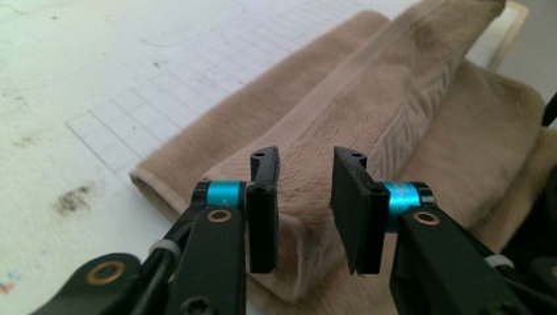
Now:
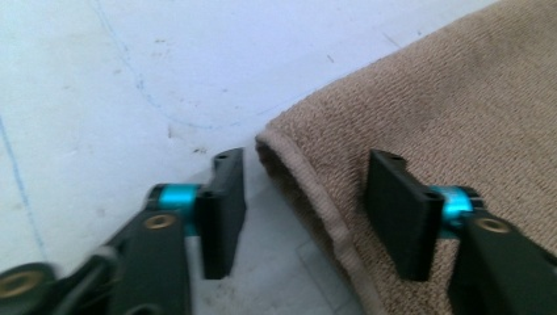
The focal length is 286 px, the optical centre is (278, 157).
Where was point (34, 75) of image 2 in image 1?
out of view
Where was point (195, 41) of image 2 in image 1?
[22, 58]
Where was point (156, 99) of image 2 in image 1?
out of view
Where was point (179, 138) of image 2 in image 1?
[8, 95]
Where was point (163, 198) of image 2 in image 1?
on the gripper
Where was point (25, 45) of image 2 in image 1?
out of view
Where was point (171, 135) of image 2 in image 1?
[3, 95]
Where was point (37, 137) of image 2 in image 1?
out of view
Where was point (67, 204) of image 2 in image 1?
out of view
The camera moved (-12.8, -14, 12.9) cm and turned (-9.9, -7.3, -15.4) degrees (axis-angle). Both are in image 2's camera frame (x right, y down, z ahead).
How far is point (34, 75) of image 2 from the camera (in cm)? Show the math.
In image 1: out of view, so can't triangulate
Depth by eye ≈ 12.3 cm
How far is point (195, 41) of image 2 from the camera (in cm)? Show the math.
In image 1: (22, 58)
Lens distortion: small
Without the rotation = (22, 58) rotated by (9.9, 7.3, 15.4) degrees = (101, -50)
Parallax in x = 101 - 195 = -94 px
Pixels from centre = 101 - 278 = -177 px
Depth = (focal length · move right - pixels from centre · move ahead) / parallax = (286 · (-12.8) - (-177) · 12.9) / (-94) = (-3660.8 - (-2283.3)) / (-94) = -1377.5 / (-94) = 14.7 cm
